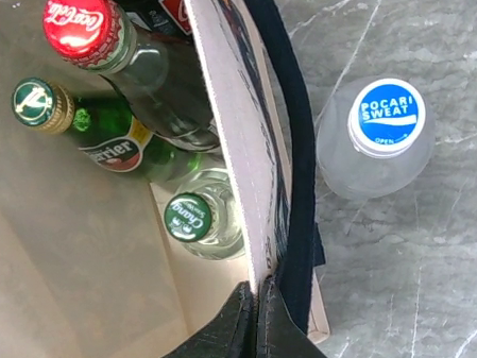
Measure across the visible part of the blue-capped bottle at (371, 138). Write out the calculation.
Physical size: about 6.1 cm
Opposite edges: (318, 138), (433, 138)
Apparent size = 433 - 318 = 115 px
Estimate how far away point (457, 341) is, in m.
0.38
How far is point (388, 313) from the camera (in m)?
0.38
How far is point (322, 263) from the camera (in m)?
0.38
